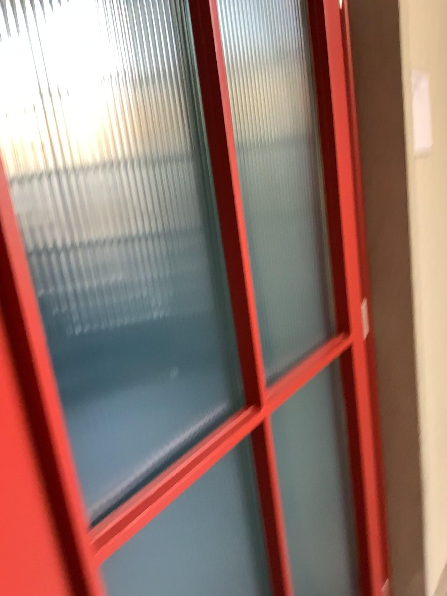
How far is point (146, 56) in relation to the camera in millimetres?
696

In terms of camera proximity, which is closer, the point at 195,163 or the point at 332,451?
the point at 195,163

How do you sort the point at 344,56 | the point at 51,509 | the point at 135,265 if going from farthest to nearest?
the point at 344,56
the point at 135,265
the point at 51,509

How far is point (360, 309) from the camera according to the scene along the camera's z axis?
4.07 ft

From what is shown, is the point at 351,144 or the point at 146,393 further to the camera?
the point at 351,144

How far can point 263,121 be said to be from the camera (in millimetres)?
1332

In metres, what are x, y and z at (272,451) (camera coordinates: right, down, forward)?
(0.09, 0.29, 0.92)

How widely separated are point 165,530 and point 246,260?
44 cm

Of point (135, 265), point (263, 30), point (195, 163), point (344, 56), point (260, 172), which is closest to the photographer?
point (135, 265)

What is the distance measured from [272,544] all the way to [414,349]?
2.21 ft

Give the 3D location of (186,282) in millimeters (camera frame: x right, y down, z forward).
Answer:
(-60, -23, 785)

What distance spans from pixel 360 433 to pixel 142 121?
3.07 feet

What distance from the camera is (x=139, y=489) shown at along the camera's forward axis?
68 cm

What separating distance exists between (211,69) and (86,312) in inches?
15.6

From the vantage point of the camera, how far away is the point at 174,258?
0.76 m

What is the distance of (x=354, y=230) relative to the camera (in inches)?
47.5

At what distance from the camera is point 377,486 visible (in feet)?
4.71

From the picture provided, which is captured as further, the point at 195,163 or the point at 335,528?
the point at 335,528

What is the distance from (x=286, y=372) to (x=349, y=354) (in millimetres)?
249

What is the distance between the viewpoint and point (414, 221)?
4.97 feet

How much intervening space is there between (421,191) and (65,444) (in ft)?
4.38

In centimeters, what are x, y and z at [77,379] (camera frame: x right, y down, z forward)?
(-18, 10, 62)

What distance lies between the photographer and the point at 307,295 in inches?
55.3
